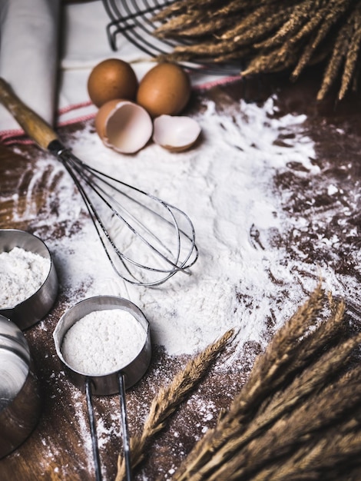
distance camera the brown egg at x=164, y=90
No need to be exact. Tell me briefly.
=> The brown egg at x=164, y=90 sits 74 cm from the camera.
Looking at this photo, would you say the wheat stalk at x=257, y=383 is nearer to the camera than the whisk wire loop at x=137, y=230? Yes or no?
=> yes
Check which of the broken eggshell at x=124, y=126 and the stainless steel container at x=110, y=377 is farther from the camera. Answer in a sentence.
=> Between the stainless steel container at x=110, y=377 and the broken eggshell at x=124, y=126, the one that lies farther from the camera is the broken eggshell.
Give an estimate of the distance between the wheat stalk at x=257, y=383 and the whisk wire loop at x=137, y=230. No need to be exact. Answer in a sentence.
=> In the real scene, the wheat stalk at x=257, y=383 and the whisk wire loop at x=137, y=230 are separated by 21 cm, point to point.
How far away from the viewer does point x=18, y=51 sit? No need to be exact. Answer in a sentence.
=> The estimated depth of point x=18, y=51 from the camera is 81 cm.
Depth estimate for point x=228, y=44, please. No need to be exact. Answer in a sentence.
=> In this image, the depth of point x=228, y=44 is roughly 76 cm.
